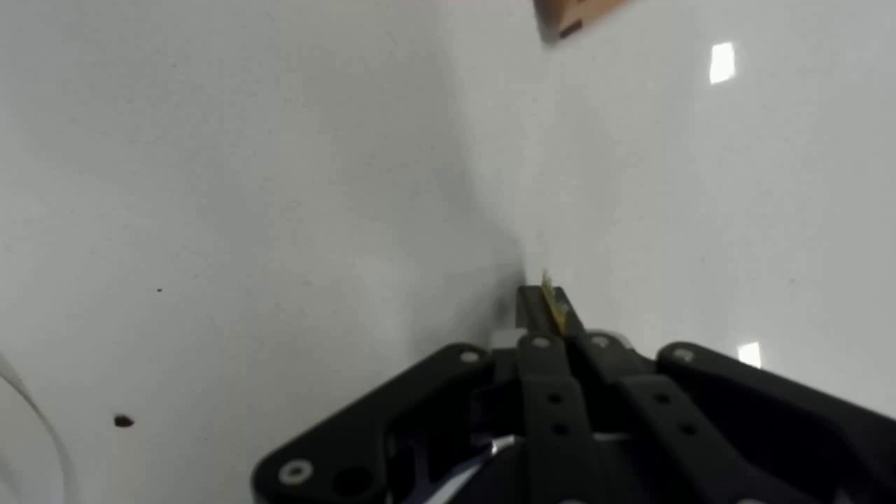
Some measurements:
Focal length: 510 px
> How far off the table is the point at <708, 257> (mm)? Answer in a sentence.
It's 0 mm up.
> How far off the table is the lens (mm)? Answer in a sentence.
The camera is at 166 mm.
